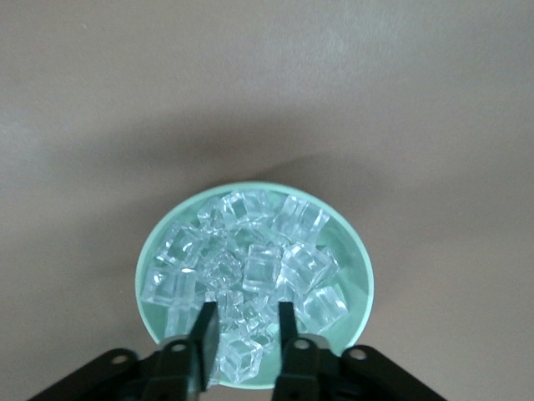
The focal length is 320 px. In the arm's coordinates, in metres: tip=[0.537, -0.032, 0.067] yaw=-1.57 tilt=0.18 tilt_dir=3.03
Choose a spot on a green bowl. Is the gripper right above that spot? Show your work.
Green bowl: pixel (356, 283)
Going straight down, the gripper lands at: (251, 282)
Error right in the image ~ 0.061 m
Error up in the image ~ 0.004 m
Image right, in the arm's axes = (cos(yaw), sin(yaw)) = (cos(-1.57), sin(-1.57)) = (0.001, -1.000)
Image up, in the arm's axes = (-sin(yaw), cos(yaw)) = (1.000, 0.001)
Move = error right * image right + error up * image up = 0.061 * (0.001, -1.000) + 0.004 * (1.000, 0.001) = (0.004, -0.061) m
New position = tip + move = (0.537, -0.032) + (0.004, -0.061) = (0.541, -0.093) m
Length of the move = sqrt(0.004**2 + (-0.061)**2) = 0.061 m
Lined up (within 0.02 m)? 0.061 >= 0.02, so no
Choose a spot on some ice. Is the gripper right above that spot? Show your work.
Ice: pixel (262, 266)
Going straight down, the gripper lands at: (251, 282)
Error right in the image ~ 0.006 m
Error up in the image ~ 0.010 m
Image right, in the arm's axes = (cos(yaw), sin(yaw)) = (cos(-1.57), sin(-1.57)) = (0.001, -1.000)
Image up, in the arm's axes = (-sin(yaw), cos(yaw)) = (1.000, 0.001)
Move = error right * image right + error up * image up = 0.006 * (0.001, -1.000) + 0.010 * (1.000, 0.001) = (0.010, -0.006) m
New position = tip + move = (0.537, -0.032) + (0.010, -0.006) = (0.547, -0.038) m
Length of the move = sqrt(0.010**2 + (-0.006)**2) = 0.012 m
Lined up (within 0.02 m)? 0.012 < 0.02, so yes
